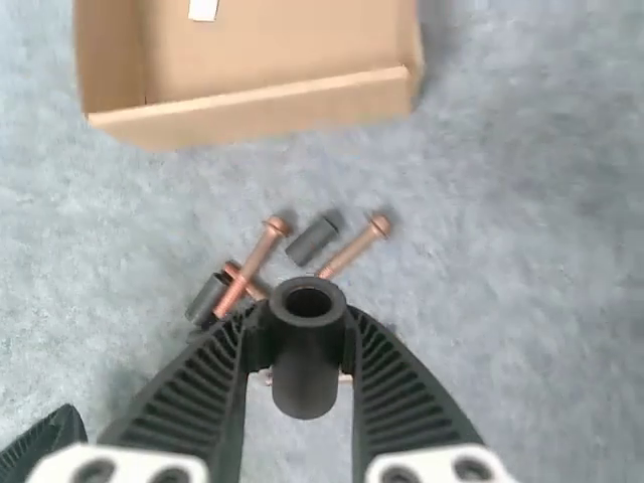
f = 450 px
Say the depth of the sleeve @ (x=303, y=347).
11.6 centimeters.
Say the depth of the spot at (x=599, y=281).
27.5 centimeters.
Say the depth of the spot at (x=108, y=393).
32.2 centimeters.
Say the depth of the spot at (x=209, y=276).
31.4 centimeters.
